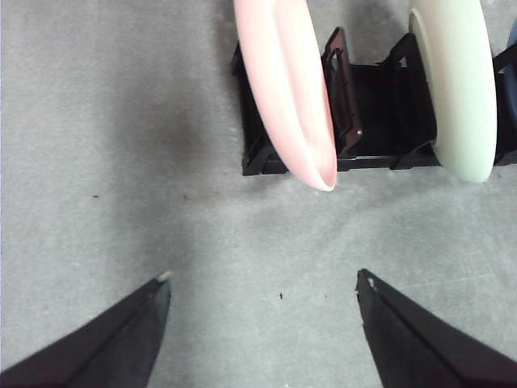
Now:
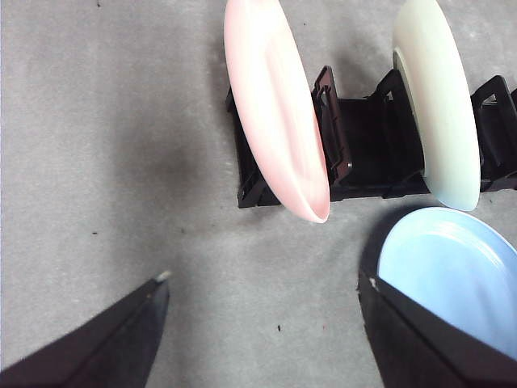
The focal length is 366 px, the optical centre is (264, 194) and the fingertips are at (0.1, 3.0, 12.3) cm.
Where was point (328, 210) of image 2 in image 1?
[335, 179]
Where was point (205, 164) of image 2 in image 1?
[209, 129]
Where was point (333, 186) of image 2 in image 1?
[340, 155]
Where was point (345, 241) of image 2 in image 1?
[350, 212]
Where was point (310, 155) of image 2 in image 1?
[318, 122]
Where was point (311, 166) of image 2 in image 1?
[318, 133]
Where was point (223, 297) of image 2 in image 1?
[225, 265]
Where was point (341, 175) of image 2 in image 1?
[349, 143]
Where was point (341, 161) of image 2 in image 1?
[350, 128]
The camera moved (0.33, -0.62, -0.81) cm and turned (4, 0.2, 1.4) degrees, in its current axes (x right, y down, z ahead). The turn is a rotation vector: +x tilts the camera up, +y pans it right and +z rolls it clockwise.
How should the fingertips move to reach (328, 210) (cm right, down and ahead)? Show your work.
Match in image 1: (335, 179)
Lens distortion: small
Corrected for the turn = (335, 179) rotated by (-4, -0.2, -1.4) degrees = (334, 203)
Parallax in y = 203 - 210 = -7 px, too small to triangulate
Depth by eye ≈ 29.5 cm
Right of the camera = (x - centre x) * depth / focal length = (328 - 264) * 29.5 / 366 = 5.2 cm
Down from the camera = (y - centre y) * depth / focal length = (210 - 194) * 29.5 / 366 = 1.3 cm
From the fingertips = (right, down, depth) - fingertips = (5.2, 1.3, 29.5) - (0.1, 3.0, 12.3) = (5.1, -1.7, 17.2) cm
Is that point where the fingertips would close? no
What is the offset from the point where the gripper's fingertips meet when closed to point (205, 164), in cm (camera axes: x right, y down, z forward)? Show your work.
Match in image 1: (209, 129)
Lens distortion: small
Corrected for the turn = (209, 129) rotated by (-4, -0.2, -1.4) degrees = (207, 156)
Parallax in y = 156 - 164 = -8 px, too small to triangulate
Depth by eye ≈ 36.1 cm
Right of the camera = (x - centre x) * depth / focal length = (205 - 264) * 36.1 / 366 = -5.8 cm
Down from the camera = (y - centre y) * depth / focal length = (164 - 194) * 36.1 / 366 = -3.0 cm
From the fingertips = (right, down, depth) - fingertips = (-5.8, -3.0, 36.1) - (0.1, 3.0, 12.3) = (-5.9, -6.0, 23.8) cm
Is that point where the fingertips would close? no
